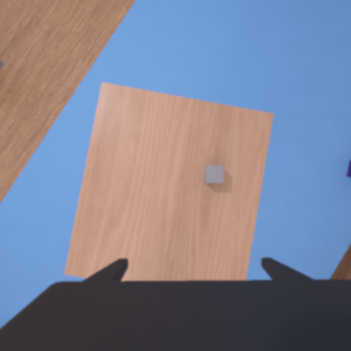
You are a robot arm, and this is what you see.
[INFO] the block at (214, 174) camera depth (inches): 17.3
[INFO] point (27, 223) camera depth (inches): 19.2
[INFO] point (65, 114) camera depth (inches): 19.4
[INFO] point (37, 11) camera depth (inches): 55.6
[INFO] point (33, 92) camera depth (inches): 54.9
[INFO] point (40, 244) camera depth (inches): 19.1
